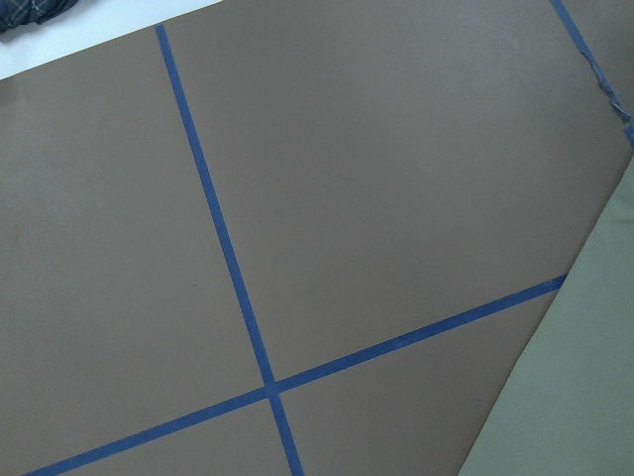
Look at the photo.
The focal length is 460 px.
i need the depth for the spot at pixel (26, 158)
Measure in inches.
18.6in
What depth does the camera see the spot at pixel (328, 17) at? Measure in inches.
19.2in
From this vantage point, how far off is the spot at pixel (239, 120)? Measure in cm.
46.8cm
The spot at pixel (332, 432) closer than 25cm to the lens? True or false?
false
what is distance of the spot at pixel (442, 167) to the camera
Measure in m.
0.446m
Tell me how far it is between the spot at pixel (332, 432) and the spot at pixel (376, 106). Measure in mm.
311mm
